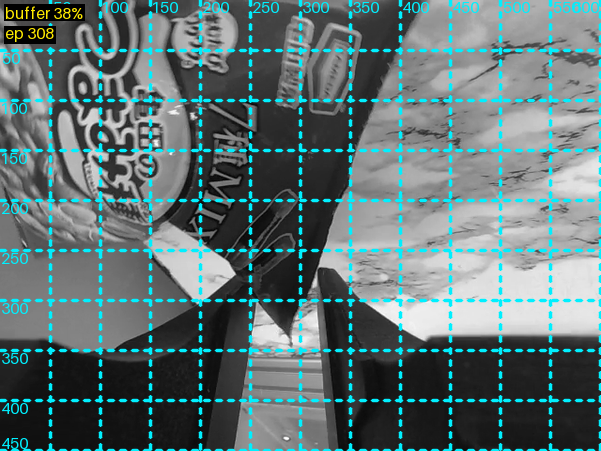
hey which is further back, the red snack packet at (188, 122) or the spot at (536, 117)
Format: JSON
{"value": "spot at (536, 117)"}
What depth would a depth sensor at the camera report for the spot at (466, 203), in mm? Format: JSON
{"value_mm": 134}
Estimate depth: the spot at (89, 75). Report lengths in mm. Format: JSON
{"value_mm": 78}
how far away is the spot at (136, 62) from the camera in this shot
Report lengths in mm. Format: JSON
{"value_mm": 77}
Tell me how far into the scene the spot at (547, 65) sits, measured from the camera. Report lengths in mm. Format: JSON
{"value_mm": 99}
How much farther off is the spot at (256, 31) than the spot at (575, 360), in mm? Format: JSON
{"value_mm": 45}
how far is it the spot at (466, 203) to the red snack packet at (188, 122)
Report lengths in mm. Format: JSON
{"value_mm": 101}
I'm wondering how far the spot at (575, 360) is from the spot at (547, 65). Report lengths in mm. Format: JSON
{"value_mm": 96}
